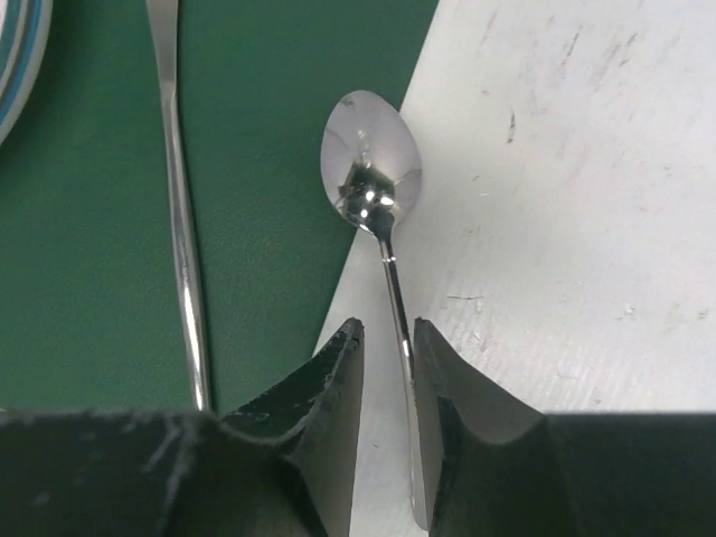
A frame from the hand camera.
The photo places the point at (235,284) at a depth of 18.8 cm.
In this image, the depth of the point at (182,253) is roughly 18.6 cm.
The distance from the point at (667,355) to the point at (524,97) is 11.6 cm.
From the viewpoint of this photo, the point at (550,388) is 18.3 cm away.
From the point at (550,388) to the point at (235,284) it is 12.9 cm.
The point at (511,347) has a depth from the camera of 18.4 cm.
